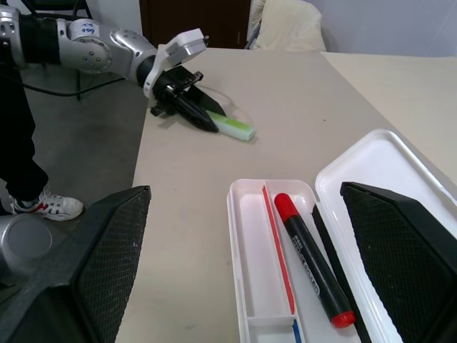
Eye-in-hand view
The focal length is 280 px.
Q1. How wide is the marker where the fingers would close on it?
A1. ~1.8 cm

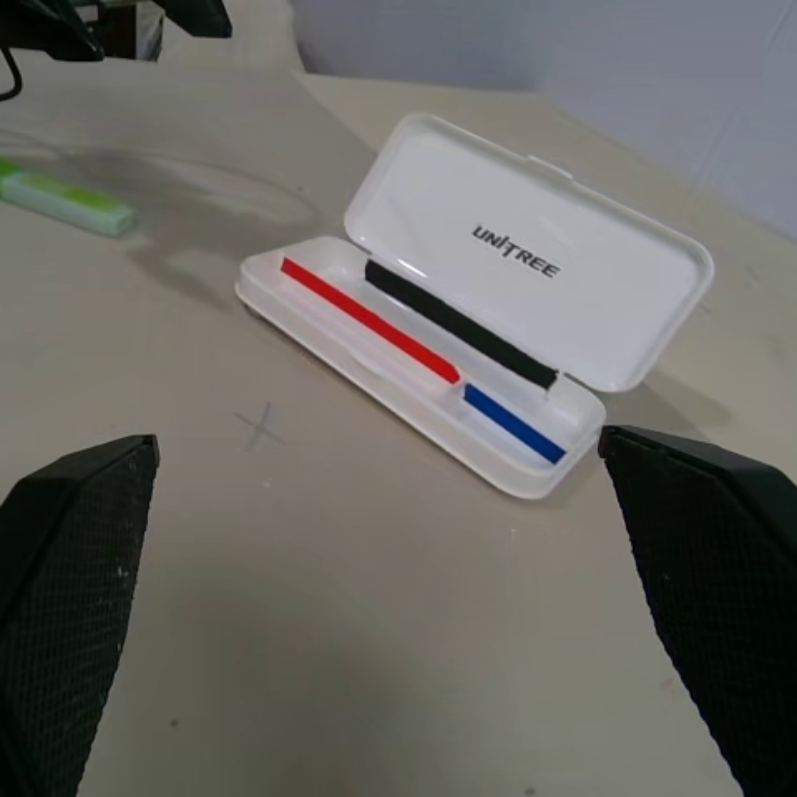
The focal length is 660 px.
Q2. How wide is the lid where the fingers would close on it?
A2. ~8.8 cm

